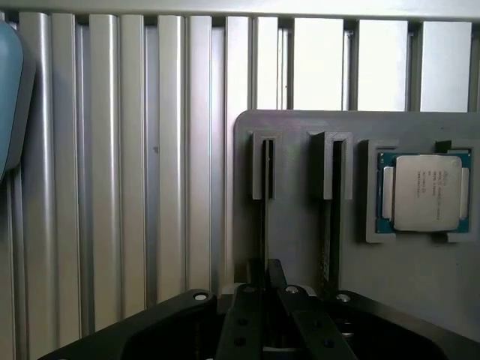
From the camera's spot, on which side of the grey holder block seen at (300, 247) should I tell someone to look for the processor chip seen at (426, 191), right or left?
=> Right
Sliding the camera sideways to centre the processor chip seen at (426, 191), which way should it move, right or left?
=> Right
